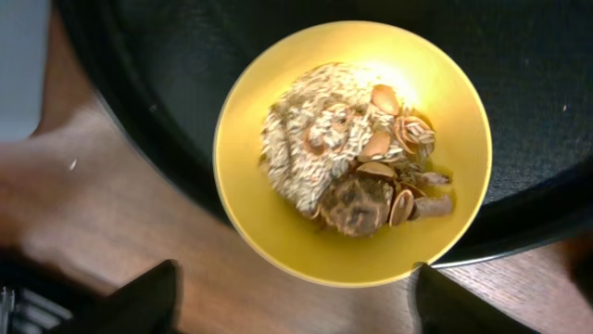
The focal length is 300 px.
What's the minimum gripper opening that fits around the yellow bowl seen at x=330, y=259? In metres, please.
0.118 m
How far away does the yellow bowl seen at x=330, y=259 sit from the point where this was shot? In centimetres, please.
15.9 cm
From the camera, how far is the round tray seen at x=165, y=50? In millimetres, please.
183 mm
